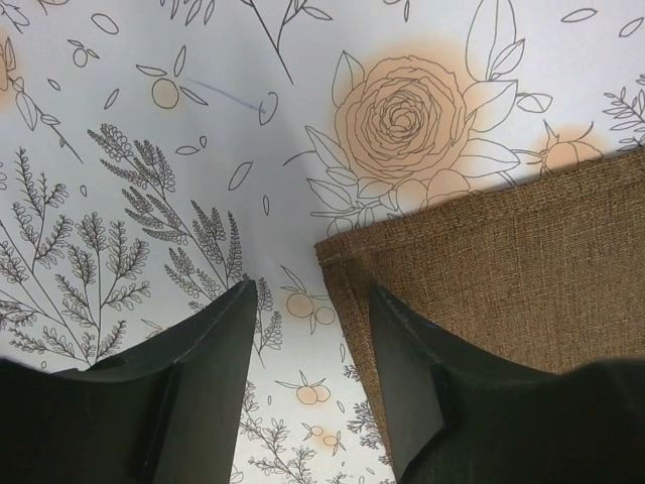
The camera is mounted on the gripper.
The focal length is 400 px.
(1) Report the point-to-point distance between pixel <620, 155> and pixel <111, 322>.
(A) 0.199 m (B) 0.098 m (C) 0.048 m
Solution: (A) 0.199 m
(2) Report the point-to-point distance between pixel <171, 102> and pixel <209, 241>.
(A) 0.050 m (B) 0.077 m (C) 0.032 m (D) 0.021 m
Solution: (A) 0.050 m
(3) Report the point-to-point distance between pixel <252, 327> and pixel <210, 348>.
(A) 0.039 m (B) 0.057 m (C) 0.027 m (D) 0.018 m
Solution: (B) 0.057 m
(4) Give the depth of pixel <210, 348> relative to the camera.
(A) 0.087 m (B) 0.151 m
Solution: (A) 0.087 m
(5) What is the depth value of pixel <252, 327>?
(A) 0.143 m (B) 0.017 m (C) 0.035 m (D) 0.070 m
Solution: (A) 0.143 m
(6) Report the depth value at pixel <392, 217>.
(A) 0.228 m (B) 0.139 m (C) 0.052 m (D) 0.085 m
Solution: (B) 0.139 m
